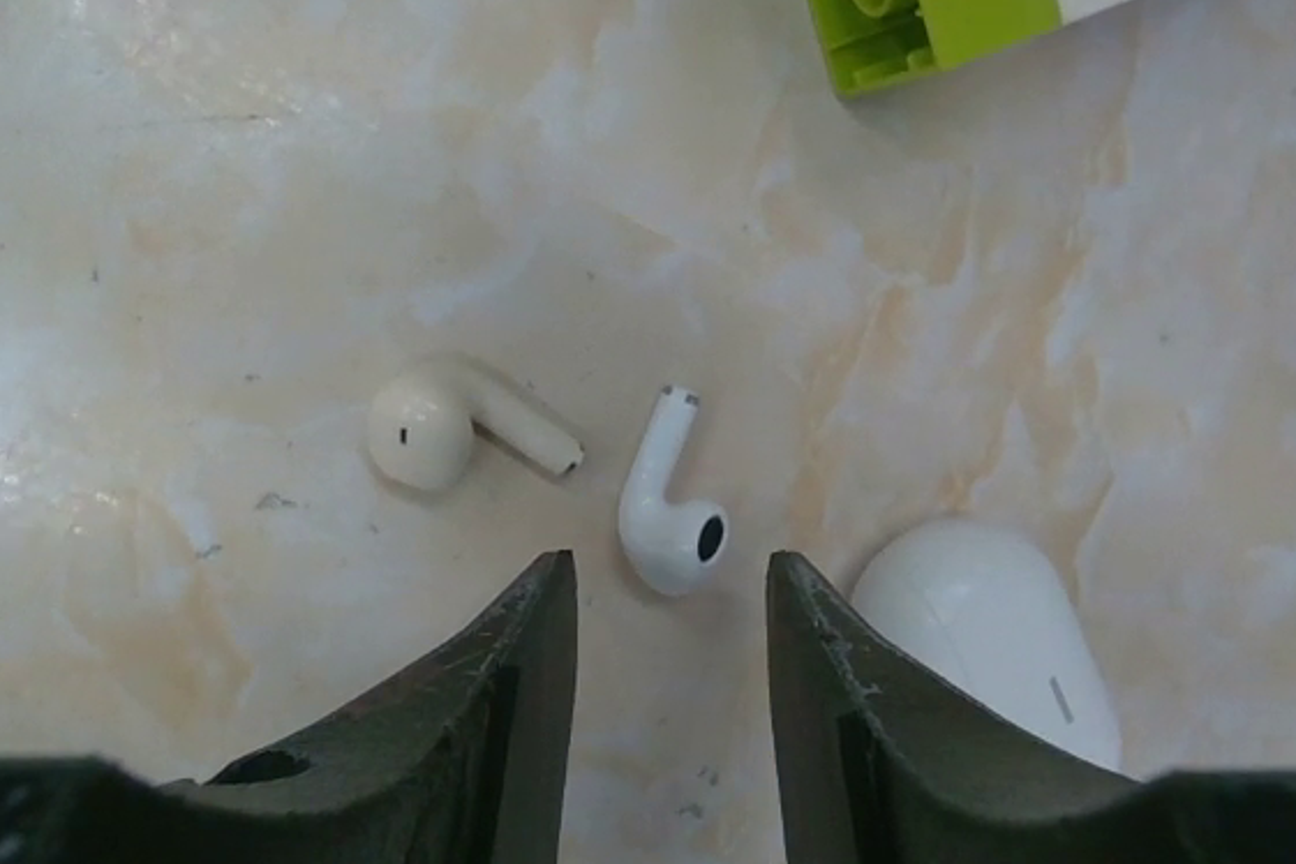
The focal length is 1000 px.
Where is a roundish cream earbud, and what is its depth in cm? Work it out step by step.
Position in the image: (442, 396)
Opposite edges: (368, 433), (545, 409)
Apparent span = √((545 − 368)² + (433 − 409)²) = 179 px
Physical span ≈ 2.6 cm
Depth = focal length × physical span ÷ apparent span = 1000 × 2.6 ÷ 179 = 14.5 cm
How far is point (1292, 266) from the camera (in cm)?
19.3
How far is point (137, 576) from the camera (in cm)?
14.1
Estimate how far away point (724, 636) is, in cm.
17.1
